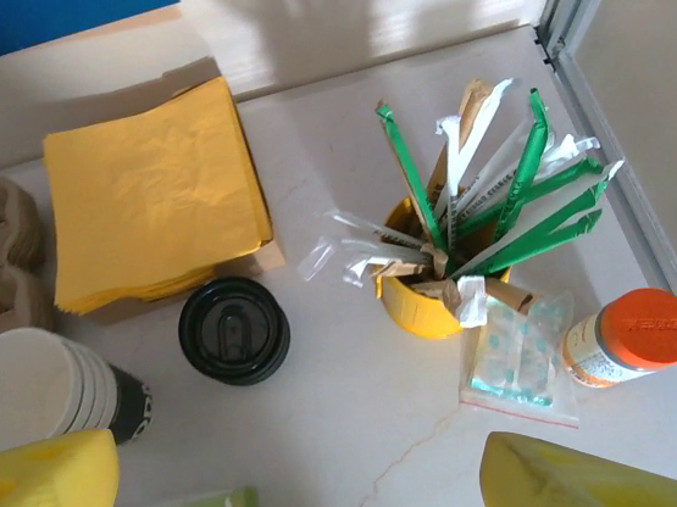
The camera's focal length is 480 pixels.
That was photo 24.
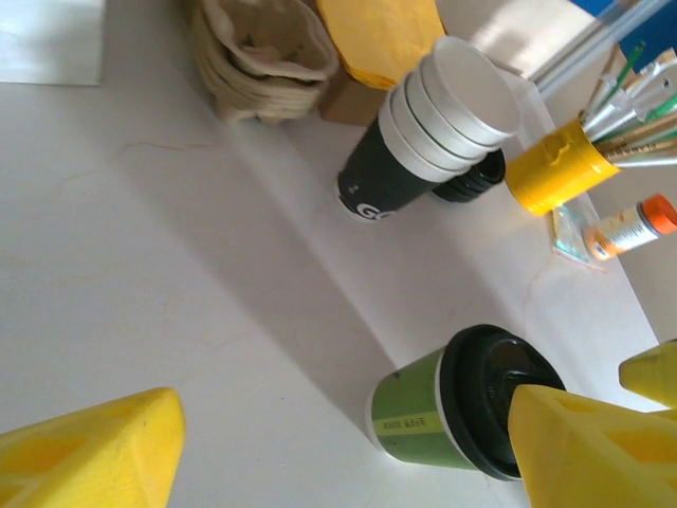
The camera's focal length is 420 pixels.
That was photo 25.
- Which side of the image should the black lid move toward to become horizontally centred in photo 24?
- right
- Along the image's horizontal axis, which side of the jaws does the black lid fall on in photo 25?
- right
